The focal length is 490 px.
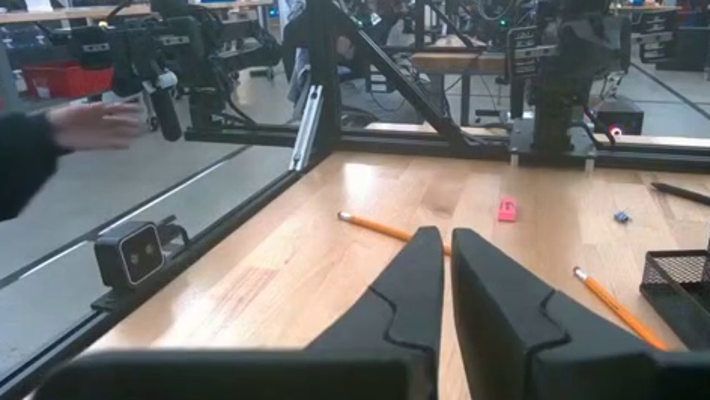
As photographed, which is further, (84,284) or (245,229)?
(84,284)

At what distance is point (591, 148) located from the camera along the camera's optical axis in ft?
2.258

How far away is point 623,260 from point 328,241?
11.60 inches

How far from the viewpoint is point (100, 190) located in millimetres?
3026

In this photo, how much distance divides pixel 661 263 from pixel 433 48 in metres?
1.814

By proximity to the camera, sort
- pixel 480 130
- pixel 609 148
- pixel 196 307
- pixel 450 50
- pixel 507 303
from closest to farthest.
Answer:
pixel 507 303, pixel 196 307, pixel 609 148, pixel 480 130, pixel 450 50

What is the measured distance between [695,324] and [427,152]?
48.9 centimetres

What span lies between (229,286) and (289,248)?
0.262ft

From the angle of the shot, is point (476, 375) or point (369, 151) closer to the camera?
point (476, 375)

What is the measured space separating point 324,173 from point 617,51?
1.368 feet

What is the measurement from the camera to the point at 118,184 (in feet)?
10.234

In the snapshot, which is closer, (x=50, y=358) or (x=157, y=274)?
(x=50, y=358)

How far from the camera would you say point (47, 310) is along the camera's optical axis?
191.3cm

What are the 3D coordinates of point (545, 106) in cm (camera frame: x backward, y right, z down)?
(-68.7, 28.0, -13.8)

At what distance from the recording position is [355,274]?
1.509 feet

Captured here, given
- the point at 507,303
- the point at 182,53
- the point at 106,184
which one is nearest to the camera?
the point at 507,303

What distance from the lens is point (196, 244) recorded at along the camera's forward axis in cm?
52.0

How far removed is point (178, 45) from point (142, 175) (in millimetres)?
2634

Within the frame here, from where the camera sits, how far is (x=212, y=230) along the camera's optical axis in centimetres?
54.9

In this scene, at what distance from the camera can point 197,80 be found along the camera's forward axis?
0.854 metres

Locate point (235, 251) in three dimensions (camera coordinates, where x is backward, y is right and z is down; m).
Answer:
(-0.516, -0.120, 0.052)

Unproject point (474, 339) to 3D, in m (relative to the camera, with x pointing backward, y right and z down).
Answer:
(-0.082, 0.020, 0.023)

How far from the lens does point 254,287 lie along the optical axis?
45.0 centimetres
